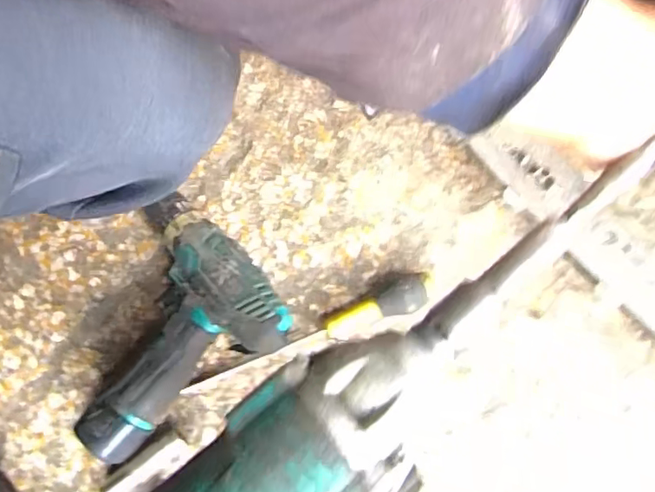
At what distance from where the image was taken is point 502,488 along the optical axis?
46.3cm

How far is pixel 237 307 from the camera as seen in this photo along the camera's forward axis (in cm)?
45.3

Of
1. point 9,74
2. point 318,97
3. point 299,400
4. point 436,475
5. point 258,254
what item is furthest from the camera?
point 318,97

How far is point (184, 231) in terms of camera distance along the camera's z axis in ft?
1.597

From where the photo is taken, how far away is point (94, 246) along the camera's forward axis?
533 millimetres

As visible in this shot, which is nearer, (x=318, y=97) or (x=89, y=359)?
(x=89, y=359)

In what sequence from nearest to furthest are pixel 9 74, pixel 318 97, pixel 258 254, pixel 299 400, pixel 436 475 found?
pixel 299 400, pixel 9 74, pixel 436 475, pixel 258 254, pixel 318 97

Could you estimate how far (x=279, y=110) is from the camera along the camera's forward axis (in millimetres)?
581

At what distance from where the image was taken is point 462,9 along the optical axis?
0.607 feet

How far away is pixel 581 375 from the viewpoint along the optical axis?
49.3cm

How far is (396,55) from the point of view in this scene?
0.195 meters

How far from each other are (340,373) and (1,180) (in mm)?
166

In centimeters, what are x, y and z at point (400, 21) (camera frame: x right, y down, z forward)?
(2.5, -7.7, 18.5)

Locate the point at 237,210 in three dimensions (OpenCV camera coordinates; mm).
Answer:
(-90, -35, 546)

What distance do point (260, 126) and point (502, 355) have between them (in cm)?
33.3

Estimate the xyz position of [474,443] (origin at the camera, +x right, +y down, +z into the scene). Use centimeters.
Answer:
(12.8, 17.2, 47.4)

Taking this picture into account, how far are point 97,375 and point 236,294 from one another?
0.527 feet

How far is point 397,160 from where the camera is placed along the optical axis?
563 mm

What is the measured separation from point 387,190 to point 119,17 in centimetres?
36.9

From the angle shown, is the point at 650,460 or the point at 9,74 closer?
the point at 9,74

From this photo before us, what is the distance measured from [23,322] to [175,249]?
167mm

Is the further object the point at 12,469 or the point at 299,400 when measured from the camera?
the point at 12,469

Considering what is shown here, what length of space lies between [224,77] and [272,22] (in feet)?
0.252
